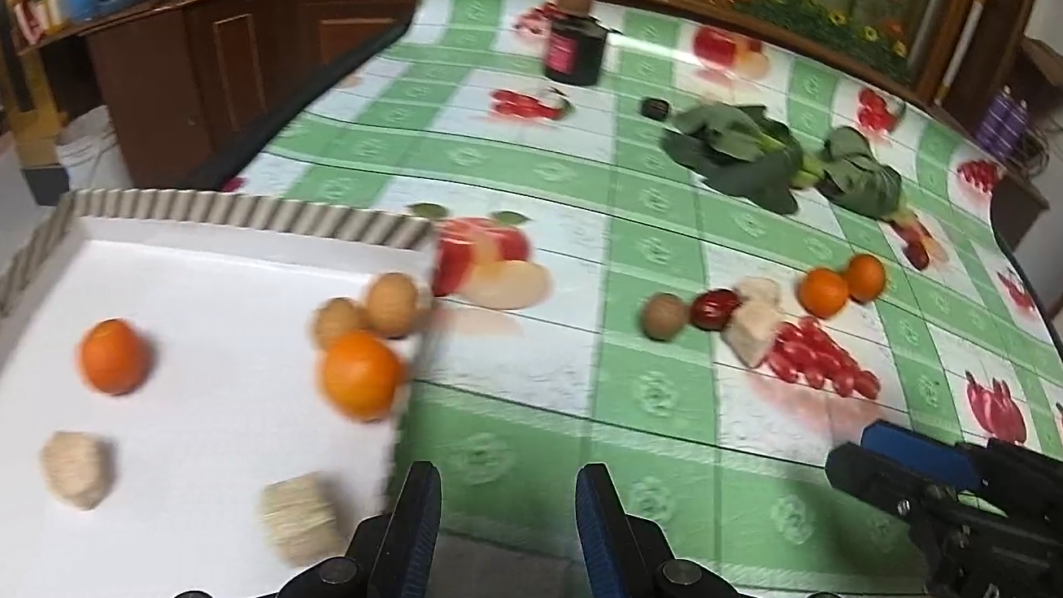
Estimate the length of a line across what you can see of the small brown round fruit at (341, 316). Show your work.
Real span ≈ 2.3 cm
Edges: (310, 333), (361, 307)
Span in the image = √((361 − 310)² + (333 − 307)²) = 57 px
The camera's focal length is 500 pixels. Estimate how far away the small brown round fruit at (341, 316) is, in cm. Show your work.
Distance from the camera = focal length × real span / span in the image = 500 × 2.3 / 57 = 20.2 cm
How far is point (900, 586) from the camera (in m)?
0.161
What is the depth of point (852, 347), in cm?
24.7
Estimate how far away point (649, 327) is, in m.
0.226
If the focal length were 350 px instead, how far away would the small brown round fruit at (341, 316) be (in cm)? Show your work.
Distance from the camera = focal length × real span / span in the image = 350 × 2.3 / 57 = 14.1 cm
